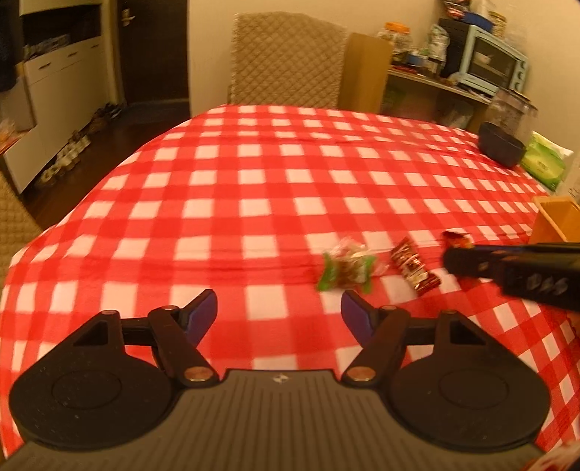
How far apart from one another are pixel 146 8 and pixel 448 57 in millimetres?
2639

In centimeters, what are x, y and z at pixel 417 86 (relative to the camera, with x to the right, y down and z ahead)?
(67.4, -76.8, 118.2)

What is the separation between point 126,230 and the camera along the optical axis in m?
0.22

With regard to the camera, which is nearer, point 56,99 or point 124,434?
point 124,434

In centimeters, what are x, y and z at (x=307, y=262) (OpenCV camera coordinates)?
(1.4, 2.2, 22.2)

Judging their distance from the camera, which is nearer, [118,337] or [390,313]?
[118,337]

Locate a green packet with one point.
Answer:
[544, 163]

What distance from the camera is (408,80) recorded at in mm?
1166

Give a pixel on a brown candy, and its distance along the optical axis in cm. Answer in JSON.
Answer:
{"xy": [412, 265], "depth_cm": 21.7}

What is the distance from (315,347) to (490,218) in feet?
1.00

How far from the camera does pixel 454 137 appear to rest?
50.5 cm

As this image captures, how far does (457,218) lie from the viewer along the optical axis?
11.47 inches

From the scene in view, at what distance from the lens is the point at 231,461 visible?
35 mm

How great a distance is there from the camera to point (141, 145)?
5.916ft

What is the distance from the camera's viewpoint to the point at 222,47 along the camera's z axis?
0.98m

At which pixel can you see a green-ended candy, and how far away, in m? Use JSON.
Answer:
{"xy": [345, 268], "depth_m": 0.201}

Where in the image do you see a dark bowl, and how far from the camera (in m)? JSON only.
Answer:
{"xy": [501, 148], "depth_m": 0.434}

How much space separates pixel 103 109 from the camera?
2015 millimetres

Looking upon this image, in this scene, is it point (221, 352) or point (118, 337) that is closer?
point (118, 337)

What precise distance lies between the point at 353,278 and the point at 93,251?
0.22 metres

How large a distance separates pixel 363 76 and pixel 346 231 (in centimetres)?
97.9

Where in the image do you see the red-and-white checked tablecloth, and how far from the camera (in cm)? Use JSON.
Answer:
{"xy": [250, 200], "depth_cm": 27.3}

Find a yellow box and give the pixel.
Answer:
(558, 218)
